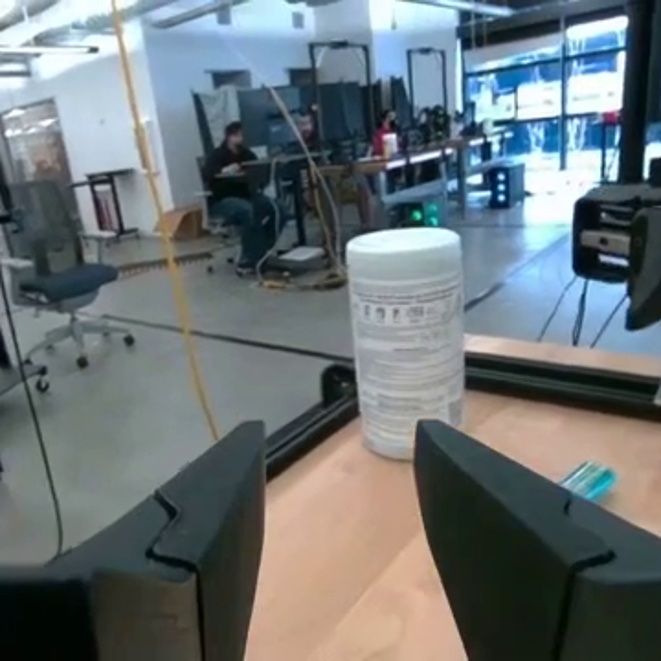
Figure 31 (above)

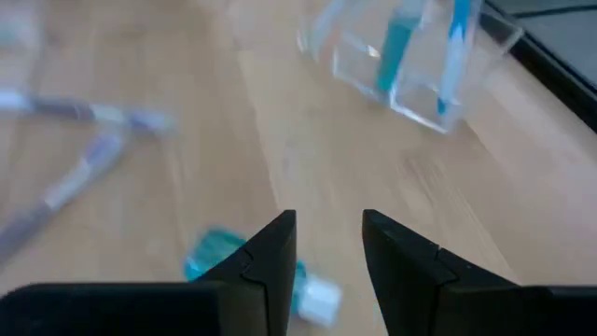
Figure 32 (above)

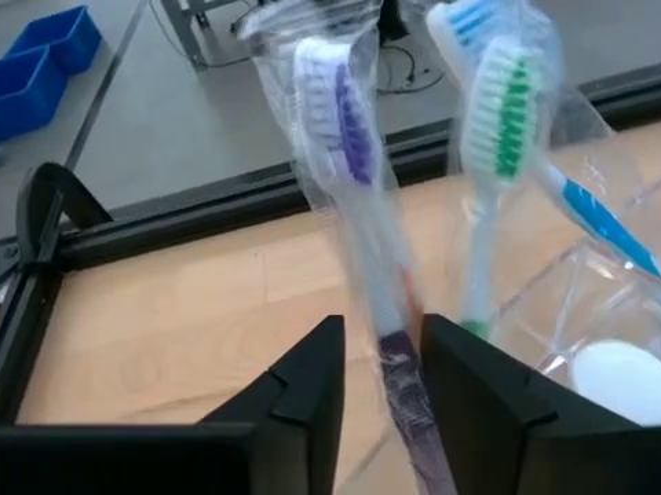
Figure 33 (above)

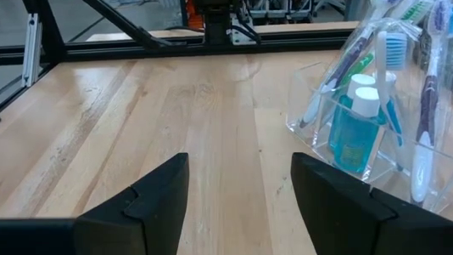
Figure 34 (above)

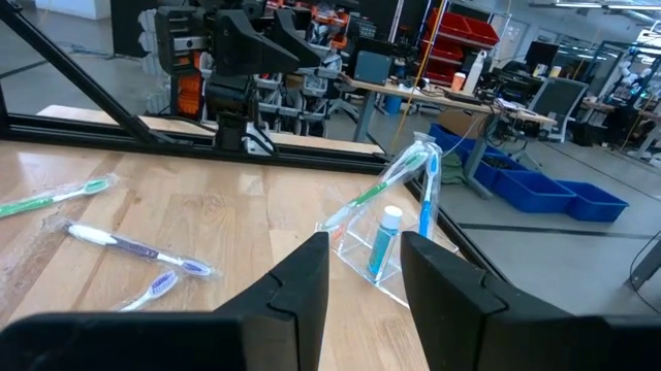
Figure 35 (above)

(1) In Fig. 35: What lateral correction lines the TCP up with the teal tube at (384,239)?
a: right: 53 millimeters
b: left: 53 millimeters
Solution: a
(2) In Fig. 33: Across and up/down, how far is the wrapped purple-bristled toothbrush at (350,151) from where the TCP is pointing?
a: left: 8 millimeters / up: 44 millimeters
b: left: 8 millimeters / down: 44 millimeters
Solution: a
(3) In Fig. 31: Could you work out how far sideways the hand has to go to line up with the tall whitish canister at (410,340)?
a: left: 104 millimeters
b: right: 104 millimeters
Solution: b
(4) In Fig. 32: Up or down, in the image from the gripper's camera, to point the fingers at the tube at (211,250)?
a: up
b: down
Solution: b
